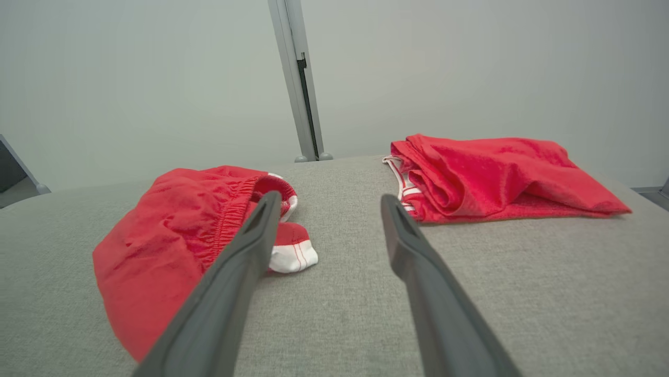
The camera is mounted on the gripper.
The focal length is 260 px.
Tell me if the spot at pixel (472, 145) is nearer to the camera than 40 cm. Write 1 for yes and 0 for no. 1
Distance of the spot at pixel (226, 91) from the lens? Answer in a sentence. Relative to the camera, the spot at pixel (226, 91) sits at a depth of 63.9 cm.
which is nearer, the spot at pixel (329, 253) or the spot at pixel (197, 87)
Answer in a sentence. Between the spot at pixel (329, 253) and the spot at pixel (197, 87), the one more in the foreground is the spot at pixel (329, 253).
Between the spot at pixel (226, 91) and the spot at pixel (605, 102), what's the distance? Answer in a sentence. The Euclidean distance from the spot at pixel (226, 91) to the spot at pixel (605, 102) measures 92.9 cm.
